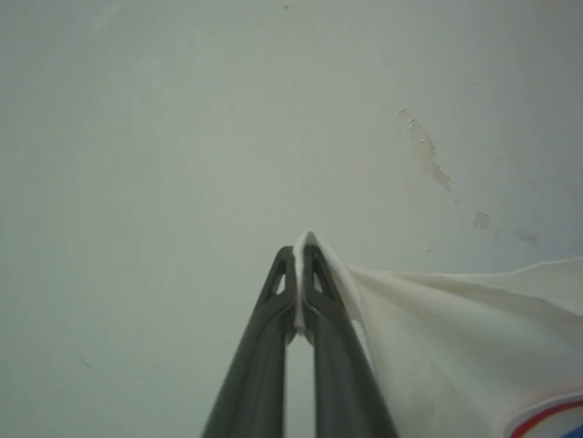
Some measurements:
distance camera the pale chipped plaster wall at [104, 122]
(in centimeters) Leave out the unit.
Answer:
32.7
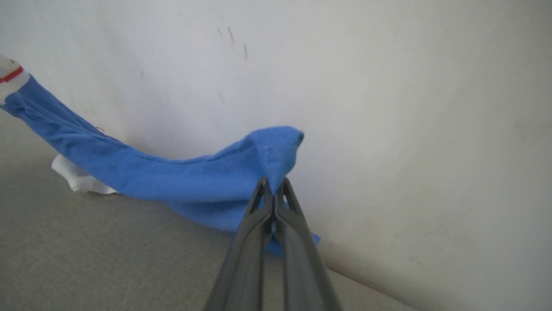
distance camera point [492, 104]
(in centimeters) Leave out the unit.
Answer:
16.0
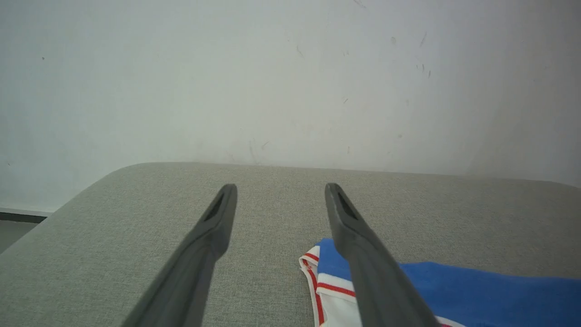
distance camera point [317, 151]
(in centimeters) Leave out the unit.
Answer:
61.5
